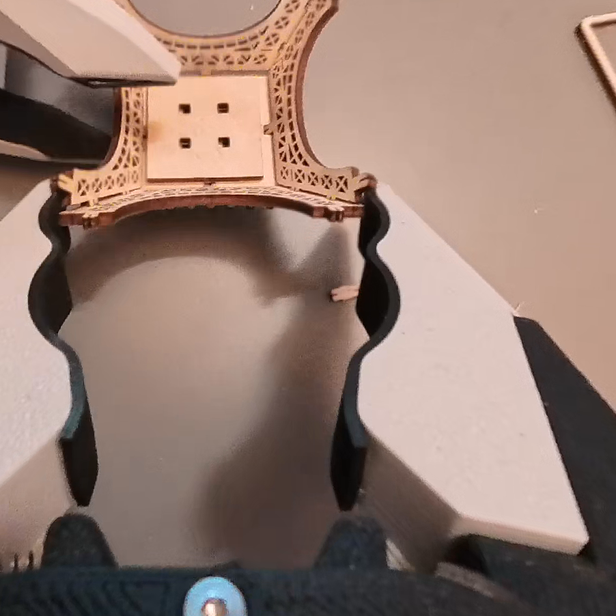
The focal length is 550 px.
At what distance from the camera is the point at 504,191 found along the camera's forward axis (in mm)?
184

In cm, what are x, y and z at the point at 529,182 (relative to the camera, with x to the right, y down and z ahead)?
(6.8, -4.2, 18.6)

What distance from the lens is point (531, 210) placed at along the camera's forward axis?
0.604ft

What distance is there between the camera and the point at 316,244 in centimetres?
16.8

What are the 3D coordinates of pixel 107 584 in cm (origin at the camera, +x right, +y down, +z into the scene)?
(-1.9, 2.5, 5.3)

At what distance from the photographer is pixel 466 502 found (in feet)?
0.231

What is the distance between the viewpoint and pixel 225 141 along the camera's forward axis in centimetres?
14.3

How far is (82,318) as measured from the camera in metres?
0.149

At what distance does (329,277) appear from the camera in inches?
6.56

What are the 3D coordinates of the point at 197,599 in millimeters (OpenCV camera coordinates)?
(-11, 27, 55)

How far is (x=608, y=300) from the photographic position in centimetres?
18.3

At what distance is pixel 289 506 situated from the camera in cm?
15.3
